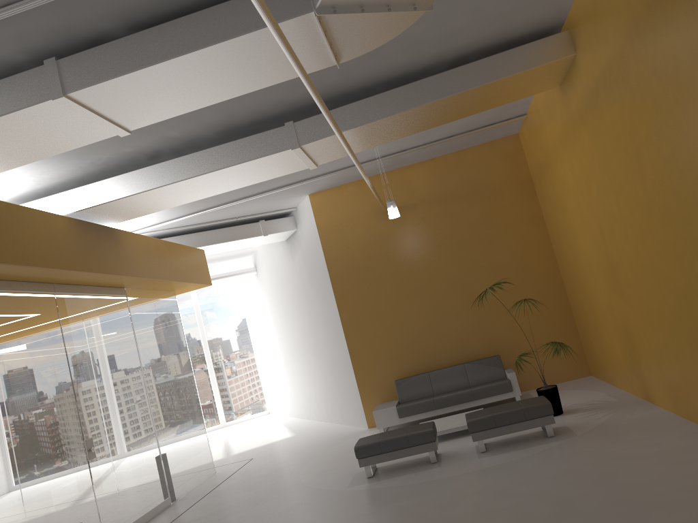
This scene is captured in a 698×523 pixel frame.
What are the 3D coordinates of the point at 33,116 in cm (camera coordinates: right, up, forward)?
(-257, 118, 492)

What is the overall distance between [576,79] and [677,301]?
9.07 feet

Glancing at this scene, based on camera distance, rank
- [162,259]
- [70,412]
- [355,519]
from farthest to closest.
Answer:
[162,259]
[70,412]
[355,519]

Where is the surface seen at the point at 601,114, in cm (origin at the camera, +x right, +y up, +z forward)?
(267, 155, 639)

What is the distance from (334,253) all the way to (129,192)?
4.72 m

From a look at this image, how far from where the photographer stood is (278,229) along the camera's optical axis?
12407mm

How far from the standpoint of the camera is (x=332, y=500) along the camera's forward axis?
6.79 meters

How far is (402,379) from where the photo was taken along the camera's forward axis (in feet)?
34.9

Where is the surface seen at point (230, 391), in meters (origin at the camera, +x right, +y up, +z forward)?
(-3.57, -3.90, 18.17)

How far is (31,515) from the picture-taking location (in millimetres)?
6155

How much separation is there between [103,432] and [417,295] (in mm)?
5728

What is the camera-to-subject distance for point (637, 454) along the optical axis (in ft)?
18.5

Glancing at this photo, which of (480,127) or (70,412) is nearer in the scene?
(70,412)

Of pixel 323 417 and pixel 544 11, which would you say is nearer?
pixel 544 11

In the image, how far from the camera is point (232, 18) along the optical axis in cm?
453

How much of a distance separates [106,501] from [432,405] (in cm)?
498

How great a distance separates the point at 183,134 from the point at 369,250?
16.2ft

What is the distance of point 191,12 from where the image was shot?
15.6ft

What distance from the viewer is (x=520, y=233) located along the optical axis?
427 inches

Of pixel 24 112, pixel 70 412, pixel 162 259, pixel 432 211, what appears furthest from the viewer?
pixel 432 211

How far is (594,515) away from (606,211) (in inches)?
150

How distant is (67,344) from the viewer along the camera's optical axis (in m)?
7.48

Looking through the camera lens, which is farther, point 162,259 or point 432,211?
point 432,211
